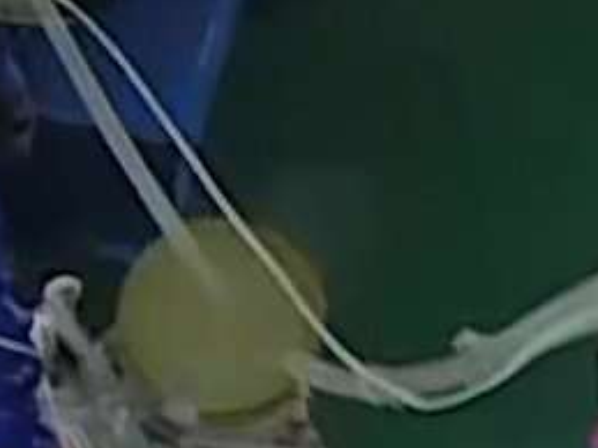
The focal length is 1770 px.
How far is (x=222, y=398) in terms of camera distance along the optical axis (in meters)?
0.64

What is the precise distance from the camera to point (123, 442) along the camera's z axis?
0.65 m

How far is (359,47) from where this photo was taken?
162.6cm

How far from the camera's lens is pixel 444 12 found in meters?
1.66

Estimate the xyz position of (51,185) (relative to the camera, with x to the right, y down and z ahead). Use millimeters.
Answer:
(-172, -26, 1223)

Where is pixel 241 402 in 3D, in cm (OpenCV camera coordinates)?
(-2.1, 6.4, 63.9)

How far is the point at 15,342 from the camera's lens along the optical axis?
526 millimetres

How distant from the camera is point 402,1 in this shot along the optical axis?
64.04 inches

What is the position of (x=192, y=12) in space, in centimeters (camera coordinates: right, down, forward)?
(-6.0, -12.0, 100.1)

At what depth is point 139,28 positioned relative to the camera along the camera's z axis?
99.4cm

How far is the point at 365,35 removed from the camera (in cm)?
163.2

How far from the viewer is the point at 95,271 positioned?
50.64 inches
